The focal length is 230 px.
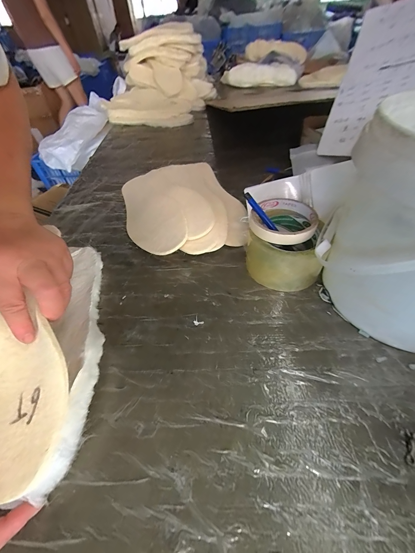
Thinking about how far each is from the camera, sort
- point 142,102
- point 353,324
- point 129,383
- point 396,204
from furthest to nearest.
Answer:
1. point 142,102
2. point 353,324
3. point 129,383
4. point 396,204

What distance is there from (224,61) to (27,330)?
4.588 feet

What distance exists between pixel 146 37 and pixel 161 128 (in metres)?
0.414

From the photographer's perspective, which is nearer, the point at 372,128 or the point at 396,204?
the point at 396,204

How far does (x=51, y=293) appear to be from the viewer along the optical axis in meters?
0.207

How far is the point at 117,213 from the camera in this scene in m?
0.463

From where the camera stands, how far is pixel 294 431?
0.218 metres

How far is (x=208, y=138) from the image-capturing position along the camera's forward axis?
0.722 m

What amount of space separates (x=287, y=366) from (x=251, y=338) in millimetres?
49

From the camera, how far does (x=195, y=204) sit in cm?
38.8

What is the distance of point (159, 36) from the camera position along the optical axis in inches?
33.59

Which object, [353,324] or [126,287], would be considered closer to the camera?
[353,324]

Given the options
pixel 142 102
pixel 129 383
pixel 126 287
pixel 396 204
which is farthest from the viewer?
pixel 142 102

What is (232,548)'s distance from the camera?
17.1 cm

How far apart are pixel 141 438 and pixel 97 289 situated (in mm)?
187

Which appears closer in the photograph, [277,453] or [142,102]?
[277,453]

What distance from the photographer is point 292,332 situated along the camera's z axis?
28.1cm

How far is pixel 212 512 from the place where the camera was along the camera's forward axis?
0.602ft

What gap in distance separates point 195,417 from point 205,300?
0.139 meters

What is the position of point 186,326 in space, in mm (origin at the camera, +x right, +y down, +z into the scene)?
(-26, 62, 295)

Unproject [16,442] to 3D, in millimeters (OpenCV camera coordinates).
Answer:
(-155, 135, 191)

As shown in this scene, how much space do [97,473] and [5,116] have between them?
0.379 metres

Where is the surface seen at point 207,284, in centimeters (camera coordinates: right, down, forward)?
(0.0, 1.1, 33.7)
